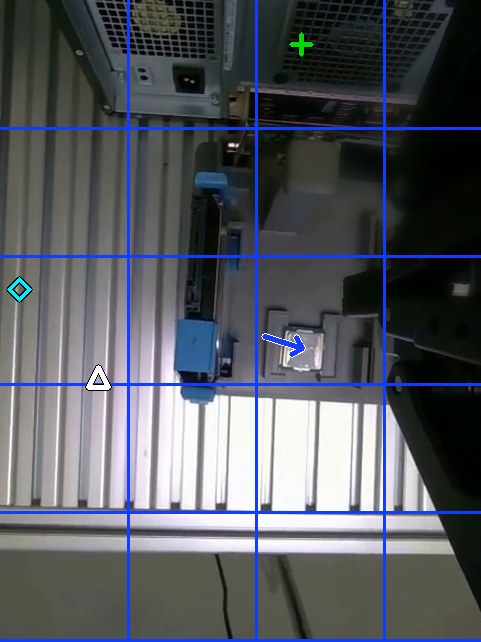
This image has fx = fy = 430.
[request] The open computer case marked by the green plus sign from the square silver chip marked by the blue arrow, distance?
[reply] 217 millimetres
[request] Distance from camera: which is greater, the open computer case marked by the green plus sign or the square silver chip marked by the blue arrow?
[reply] the square silver chip
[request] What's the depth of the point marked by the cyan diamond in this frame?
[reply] 368 millimetres
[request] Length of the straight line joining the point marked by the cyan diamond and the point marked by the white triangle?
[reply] 102 millimetres
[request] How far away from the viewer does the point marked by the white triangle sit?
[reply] 370 millimetres
